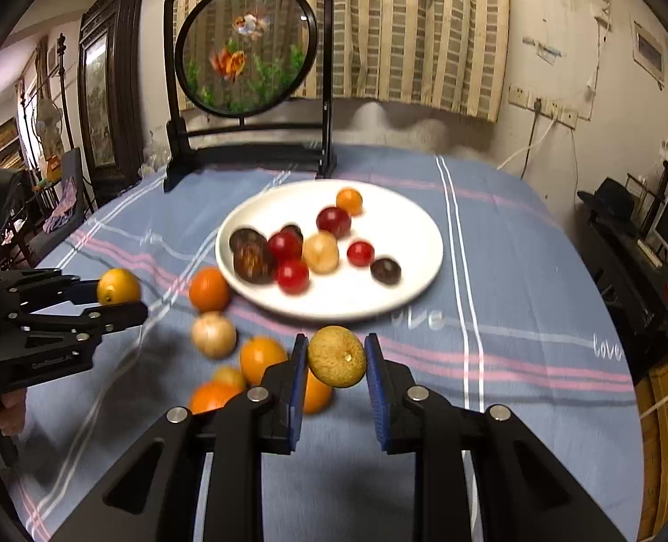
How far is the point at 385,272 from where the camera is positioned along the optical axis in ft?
0.858

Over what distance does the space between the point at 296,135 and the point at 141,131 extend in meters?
1.040

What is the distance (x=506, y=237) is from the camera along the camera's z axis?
326 mm

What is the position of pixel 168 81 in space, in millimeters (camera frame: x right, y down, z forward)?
(-353, -401, 392)

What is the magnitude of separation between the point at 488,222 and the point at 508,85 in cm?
85.3

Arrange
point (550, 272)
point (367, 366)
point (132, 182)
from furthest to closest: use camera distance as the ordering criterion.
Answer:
point (132, 182)
point (550, 272)
point (367, 366)

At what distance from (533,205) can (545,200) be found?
2.520 feet

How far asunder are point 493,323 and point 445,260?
0.099 metres

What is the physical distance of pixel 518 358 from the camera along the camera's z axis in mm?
192

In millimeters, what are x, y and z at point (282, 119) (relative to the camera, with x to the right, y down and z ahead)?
(-227, -668, 1054)

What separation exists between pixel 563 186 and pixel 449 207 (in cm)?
98.7

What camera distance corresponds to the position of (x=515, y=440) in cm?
4.8

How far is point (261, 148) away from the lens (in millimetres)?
489

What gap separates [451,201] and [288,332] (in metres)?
0.323

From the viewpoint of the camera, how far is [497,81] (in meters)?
0.622

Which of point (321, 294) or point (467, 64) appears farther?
point (467, 64)

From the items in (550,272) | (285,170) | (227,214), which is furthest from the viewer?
(285,170)

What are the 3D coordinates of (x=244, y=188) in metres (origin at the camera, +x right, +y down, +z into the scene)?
(-0.160, -0.149, 0.457)

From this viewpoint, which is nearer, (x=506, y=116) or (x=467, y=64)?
(x=467, y=64)

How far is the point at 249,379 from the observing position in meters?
0.185

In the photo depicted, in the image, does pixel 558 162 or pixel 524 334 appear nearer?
pixel 524 334

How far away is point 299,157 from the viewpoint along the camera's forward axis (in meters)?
0.484

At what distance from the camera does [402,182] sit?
17.60 inches
